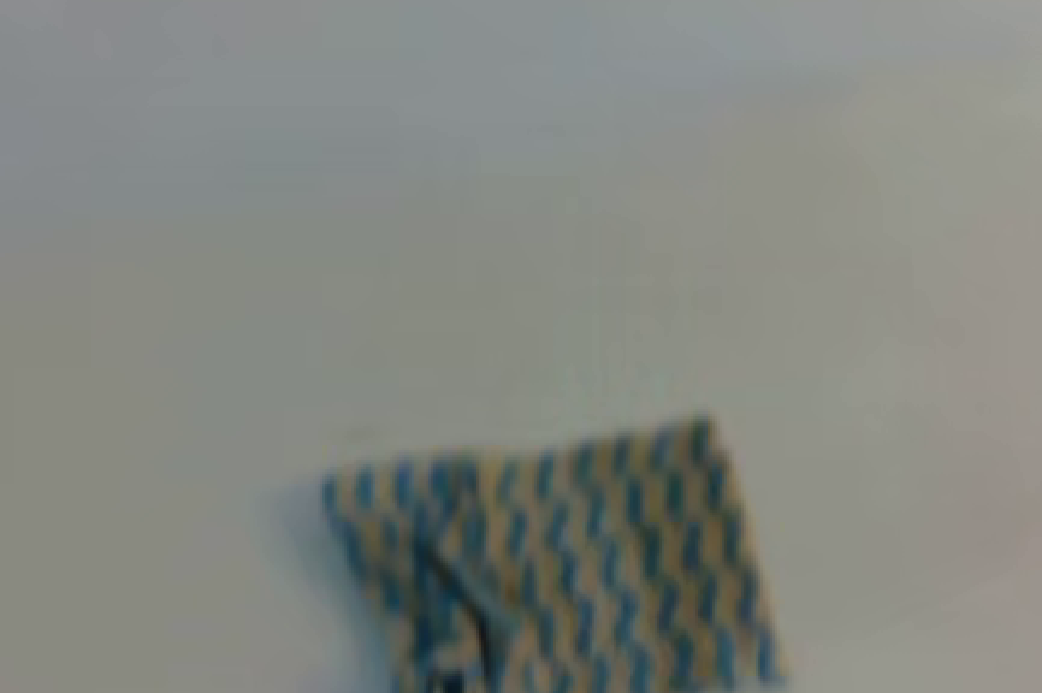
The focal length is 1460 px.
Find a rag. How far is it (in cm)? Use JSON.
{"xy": [554, 576], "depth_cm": 46.3}
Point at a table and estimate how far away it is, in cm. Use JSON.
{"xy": [939, 196], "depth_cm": 53.7}
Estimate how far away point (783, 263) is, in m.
0.528
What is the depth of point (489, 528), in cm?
47.5
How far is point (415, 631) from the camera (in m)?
0.451
